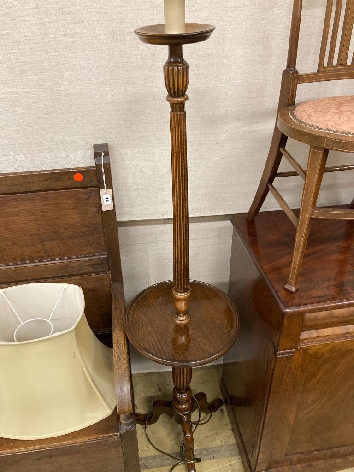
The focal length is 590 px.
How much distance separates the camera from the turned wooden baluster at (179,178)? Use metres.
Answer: 1.60 m
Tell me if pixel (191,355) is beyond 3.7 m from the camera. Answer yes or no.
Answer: no
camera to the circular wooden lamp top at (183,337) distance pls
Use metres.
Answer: 1.83 m
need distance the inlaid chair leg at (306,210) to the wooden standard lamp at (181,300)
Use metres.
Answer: 0.47 m
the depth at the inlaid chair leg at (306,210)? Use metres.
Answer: 1.64 m
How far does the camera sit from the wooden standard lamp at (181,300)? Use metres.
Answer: 1.81 m
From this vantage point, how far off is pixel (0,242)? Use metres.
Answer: 1.94 m
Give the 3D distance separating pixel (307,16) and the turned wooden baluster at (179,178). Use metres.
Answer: 0.68 m
